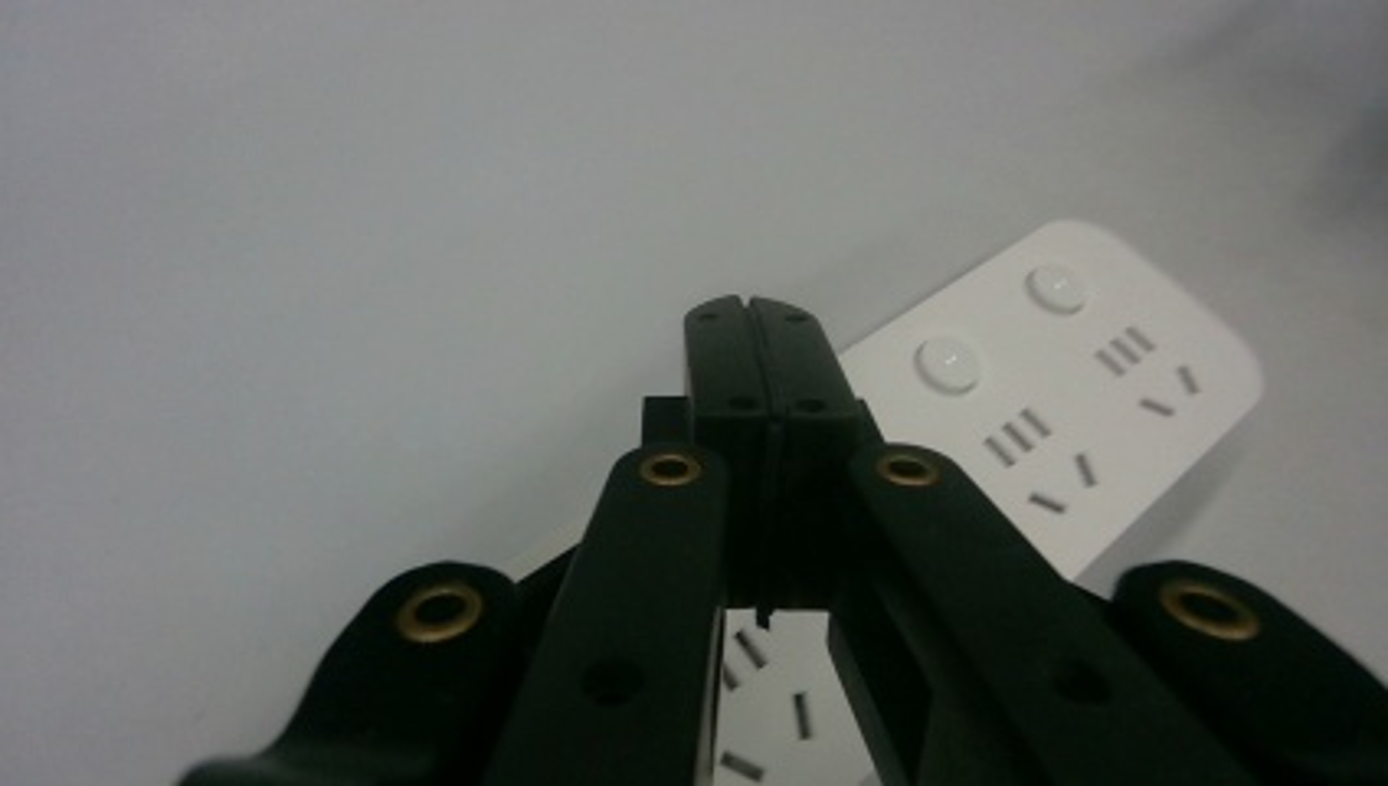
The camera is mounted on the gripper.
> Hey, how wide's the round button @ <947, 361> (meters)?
0.014
